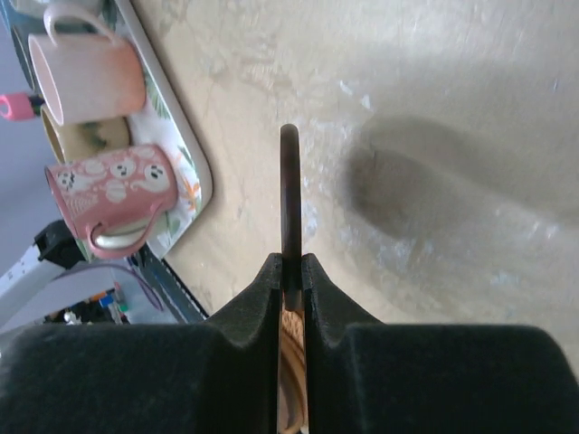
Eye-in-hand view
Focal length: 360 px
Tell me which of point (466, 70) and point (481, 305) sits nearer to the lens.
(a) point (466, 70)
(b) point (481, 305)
a
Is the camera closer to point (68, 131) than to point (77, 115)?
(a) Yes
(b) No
b
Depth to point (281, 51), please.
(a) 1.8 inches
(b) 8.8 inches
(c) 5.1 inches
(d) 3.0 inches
b
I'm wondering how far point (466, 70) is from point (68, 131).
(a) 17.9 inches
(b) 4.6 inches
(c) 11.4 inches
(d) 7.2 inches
a
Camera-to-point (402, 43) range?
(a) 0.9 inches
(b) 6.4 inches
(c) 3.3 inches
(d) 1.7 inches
b
